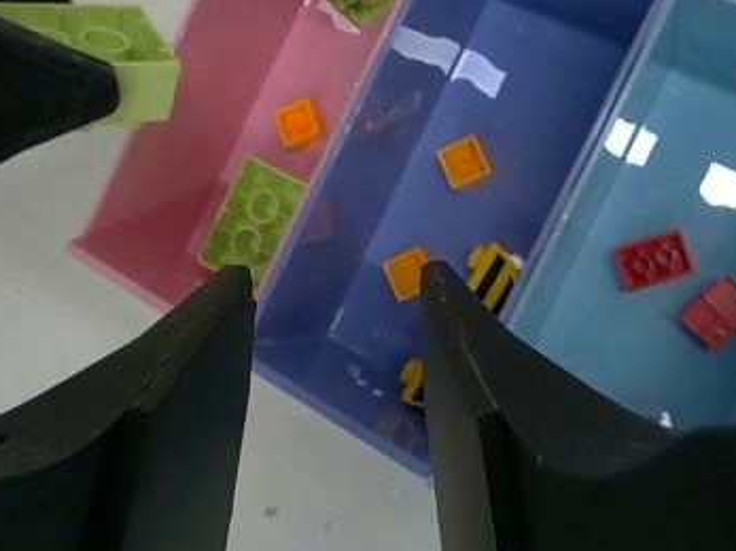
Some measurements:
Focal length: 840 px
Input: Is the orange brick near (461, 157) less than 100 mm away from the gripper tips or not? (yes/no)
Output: No
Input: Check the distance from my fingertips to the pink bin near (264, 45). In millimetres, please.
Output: 213
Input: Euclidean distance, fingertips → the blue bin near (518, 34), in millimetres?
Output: 202
